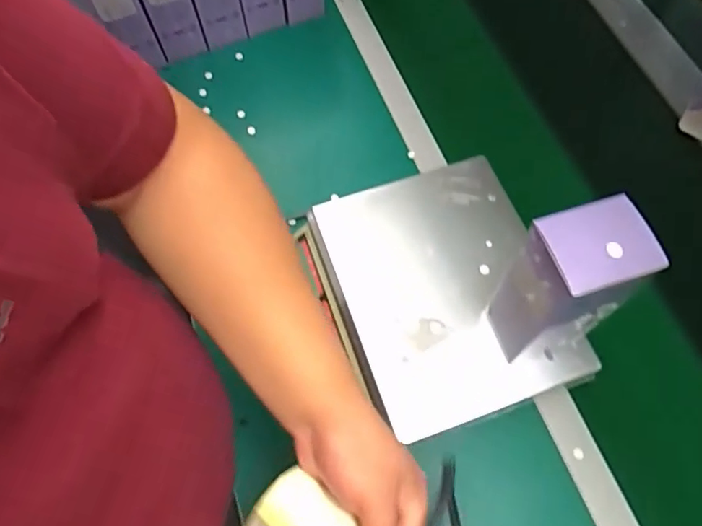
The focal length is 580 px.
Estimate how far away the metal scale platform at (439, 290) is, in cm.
62.6
